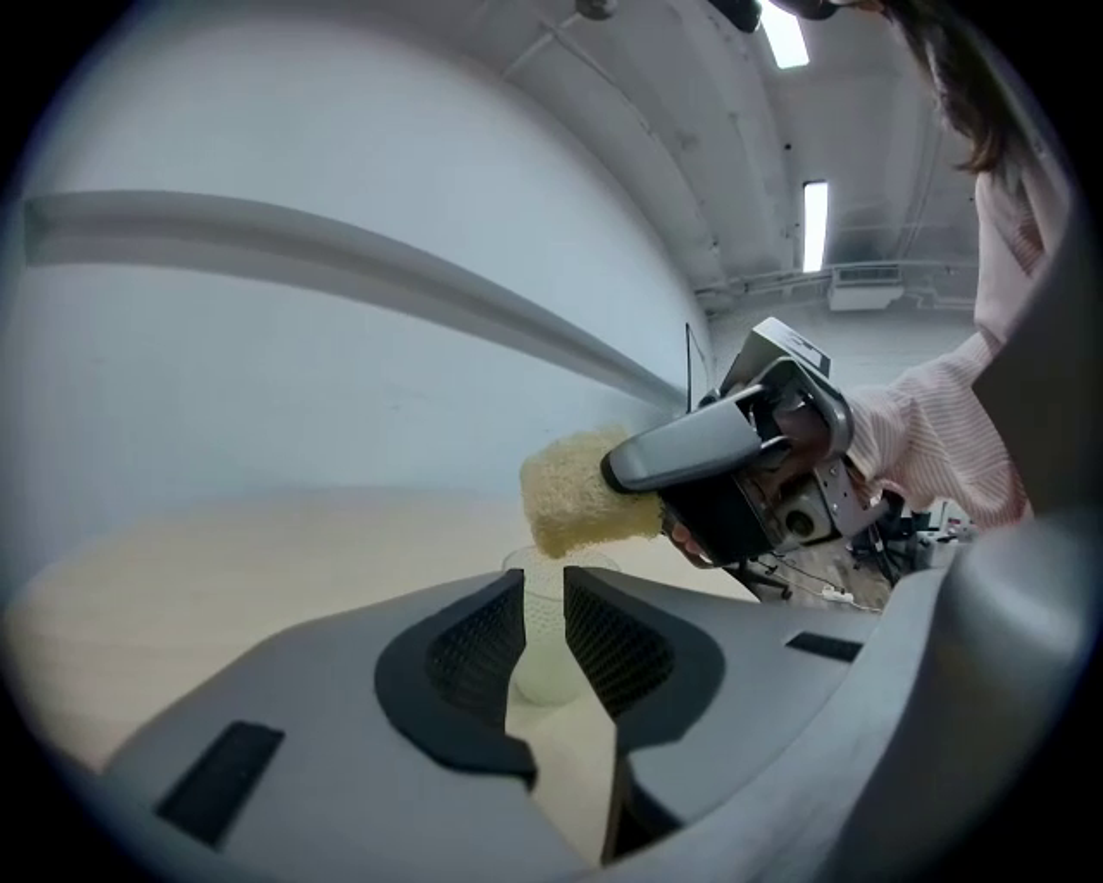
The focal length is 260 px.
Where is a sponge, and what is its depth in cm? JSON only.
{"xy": [573, 511], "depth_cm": 12.6}
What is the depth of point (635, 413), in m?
1.801
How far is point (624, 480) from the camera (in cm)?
11.5
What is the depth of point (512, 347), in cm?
103.9
